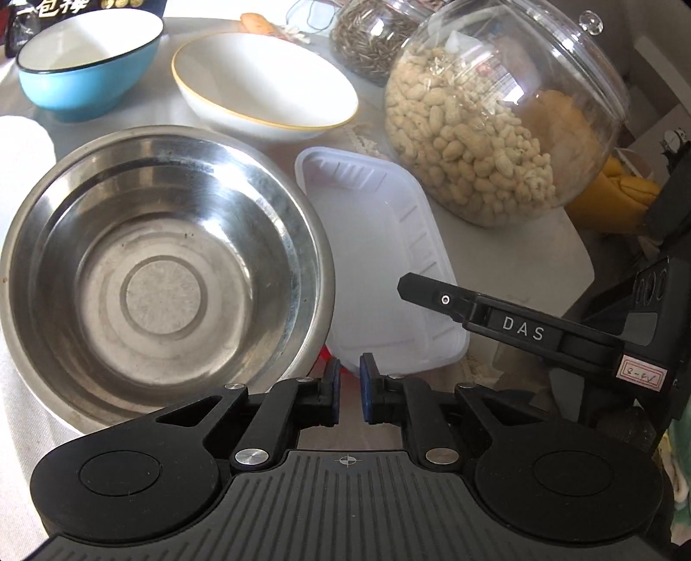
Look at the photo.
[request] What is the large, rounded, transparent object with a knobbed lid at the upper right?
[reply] It is a clear lidded jar containing what appear to be peanuts in their shells.
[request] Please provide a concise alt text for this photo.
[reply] A black gripper is positioned above a table holding a metal bowl, a white plastic tray, other bowls and clear jars of food.
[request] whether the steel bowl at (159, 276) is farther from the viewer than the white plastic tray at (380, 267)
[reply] nope
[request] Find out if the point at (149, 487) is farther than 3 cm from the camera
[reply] yep
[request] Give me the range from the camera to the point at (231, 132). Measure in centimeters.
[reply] 18.8
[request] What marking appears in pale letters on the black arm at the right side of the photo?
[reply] The black arm is marked with the letters "DAS".
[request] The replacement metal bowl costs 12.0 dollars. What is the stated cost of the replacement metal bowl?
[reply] 12.0 dollars
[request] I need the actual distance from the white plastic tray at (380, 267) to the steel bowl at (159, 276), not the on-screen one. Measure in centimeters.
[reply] 16.5
